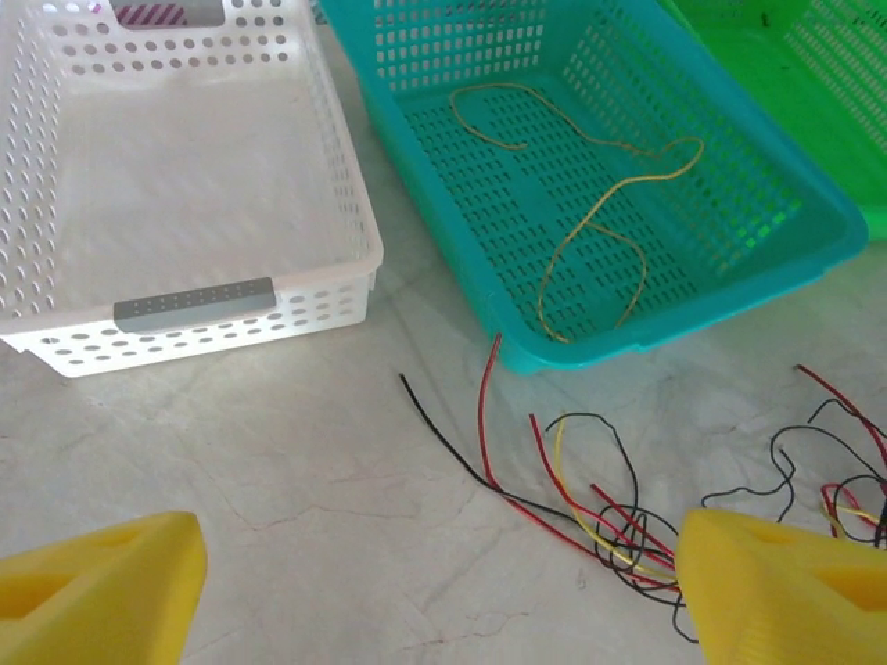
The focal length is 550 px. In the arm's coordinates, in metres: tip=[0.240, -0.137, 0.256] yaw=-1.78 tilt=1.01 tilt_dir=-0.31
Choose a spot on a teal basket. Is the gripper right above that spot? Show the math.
Teal basket: pixel (740, 232)
Going straight down, the gripper lands at: (372, 626)
Error right in the picture ≈ 0.258 m
Error up in the picture ≈ 0.256 m
Picture right, in the arm's axes = (cos(yaw), sin(yaw)) = (cos(-1.78), sin(-1.78)) = (-0.208, -0.978)
Picture up, in the arm's axes = (-sin(yaw), cos(yaw)) = (0.978, -0.208)
Move = error right × picture right + error up × picture up = 0.258 × (-0.208, -0.978) + 0.256 × (0.978, -0.208) = (0.197, -0.306) m
New position = tip + move = (0.240, -0.137) + (0.197, -0.306) = (0.437, -0.443) m
Distance to move = √(0.197² + (-0.306)²) = 0.364 m
Lined up (within 0.02 m)? 0.364 ≥ 0.02, so no
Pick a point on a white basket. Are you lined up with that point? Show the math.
White basket: pixel (180, 160)
Going straight down, the gripper lands at: (372, 626)
Error right in the picture ≈ -0.168 m
Error up in the picture ≈ 0.324 m
Picture right, in the arm's axes = (cos(yaw), sin(yaw)) = (cos(-1.78), sin(-1.78)) = (-0.208, -0.978)
Picture up, in the arm's axes = (-sin(yaw), cos(yaw)) = (0.978, -0.208)
Move = error right × picture right + error up × picture up = -0.168 × (-0.208, -0.978) + 0.324 × (0.978, -0.208) = (0.352, 0.097) m
New position = tip + move = (0.240, -0.137) + (0.352, 0.097) = (0.592, -0.040) m
Distance to move = √(0.352² + 0.097²) = 0.365 m
Lined up (within 0.02 m)? 0.365 ≥ 0.02, so no
